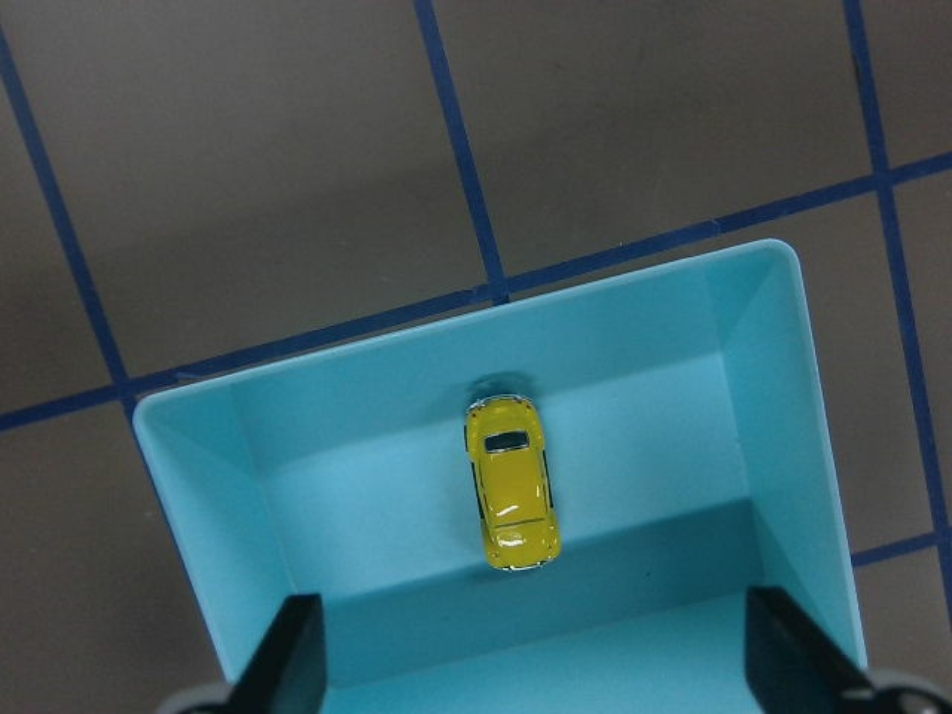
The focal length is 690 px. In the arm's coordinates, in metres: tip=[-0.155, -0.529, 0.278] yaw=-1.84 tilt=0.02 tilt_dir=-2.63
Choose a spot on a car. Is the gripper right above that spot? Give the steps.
Car: pixel (503, 435)
Going straight down, the gripper lands at: (493, 410)
Gap right in the picture ≈ 0.006 m
Gap up in the picture ≈ -0.014 m
Picture right, in the arm's axes = (cos(yaw), sin(yaw)) = (cos(-1.84), sin(-1.84)) = (-0.266, -0.964)
Picture up, in the arm's axes = (-sin(yaw), cos(yaw)) = (0.964, -0.266)
Move = gap right × picture right + gap up × picture up = 0.006 × (-0.266, -0.964) + (-0.014) × (0.964, -0.266) = (-0.015, -0.002) m
New position = tip + move = (-0.155, -0.529) + (-0.015, -0.002) = (-0.170, -0.531) m
Length of the move = √((-0.015)² + (-0.002)²) = 0.015 m
Lined up (within 0.02 m)? 0.015 < 0.02, so yes
